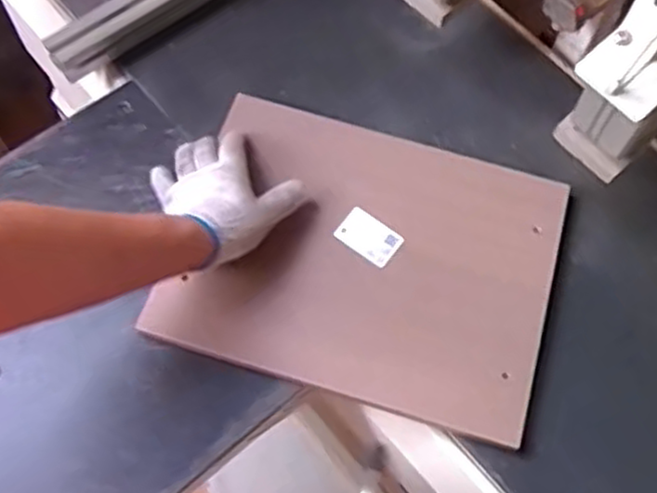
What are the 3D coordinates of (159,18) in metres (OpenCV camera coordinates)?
(-0.195, -0.263, 0.851)

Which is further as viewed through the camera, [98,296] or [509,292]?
[509,292]

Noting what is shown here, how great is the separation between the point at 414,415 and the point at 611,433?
191 mm

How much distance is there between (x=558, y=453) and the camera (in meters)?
0.694

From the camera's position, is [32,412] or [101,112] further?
[101,112]

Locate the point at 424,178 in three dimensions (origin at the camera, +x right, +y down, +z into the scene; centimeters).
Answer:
(10.0, -7.2, 77.4)

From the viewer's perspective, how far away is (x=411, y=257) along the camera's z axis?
74.4cm

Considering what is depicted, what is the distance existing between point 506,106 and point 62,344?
0.536 meters

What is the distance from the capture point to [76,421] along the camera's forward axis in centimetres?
69.5

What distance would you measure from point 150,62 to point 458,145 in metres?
0.370

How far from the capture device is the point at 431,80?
2.834ft

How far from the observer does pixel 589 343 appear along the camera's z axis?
0.735 meters

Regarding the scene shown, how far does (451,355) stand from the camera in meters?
0.708

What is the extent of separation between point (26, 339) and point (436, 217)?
0.422 meters

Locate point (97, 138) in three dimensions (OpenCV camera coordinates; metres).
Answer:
(-0.253, -0.119, 0.808)

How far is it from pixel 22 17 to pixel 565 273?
784 mm

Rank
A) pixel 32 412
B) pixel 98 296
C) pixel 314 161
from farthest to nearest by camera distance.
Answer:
pixel 314 161, pixel 32 412, pixel 98 296

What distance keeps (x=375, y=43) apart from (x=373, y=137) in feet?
0.493

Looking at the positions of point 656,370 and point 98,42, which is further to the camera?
point 98,42

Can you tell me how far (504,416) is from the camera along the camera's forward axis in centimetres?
67.5

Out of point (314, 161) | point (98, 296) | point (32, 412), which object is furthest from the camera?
point (314, 161)

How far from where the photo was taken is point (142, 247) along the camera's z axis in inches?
23.05

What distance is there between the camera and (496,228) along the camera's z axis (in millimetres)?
755
